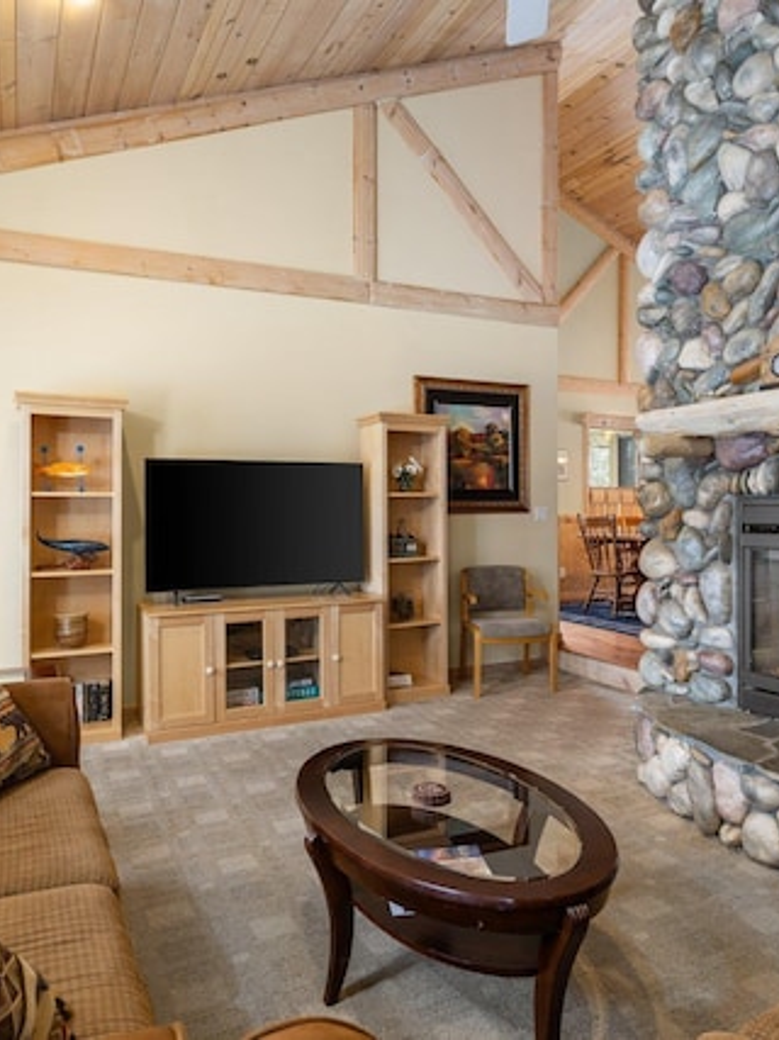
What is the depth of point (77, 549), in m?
4.20
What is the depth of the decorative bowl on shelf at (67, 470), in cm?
427.3
